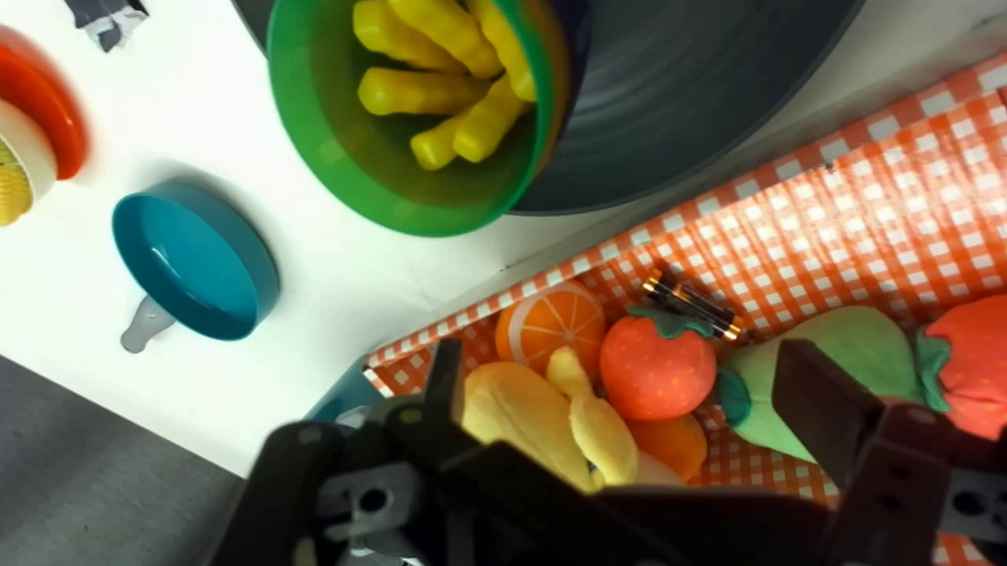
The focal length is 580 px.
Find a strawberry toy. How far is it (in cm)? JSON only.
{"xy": [658, 366], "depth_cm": 24.8}
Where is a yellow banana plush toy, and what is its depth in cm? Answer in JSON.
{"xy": [520, 402], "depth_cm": 24.0}
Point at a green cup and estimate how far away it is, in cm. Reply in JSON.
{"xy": [330, 148], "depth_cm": 17.2}
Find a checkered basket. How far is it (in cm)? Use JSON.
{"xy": [850, 189], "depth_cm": 22.5}
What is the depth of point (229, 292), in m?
0.40
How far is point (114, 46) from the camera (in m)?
0.33
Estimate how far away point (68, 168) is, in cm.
38.5
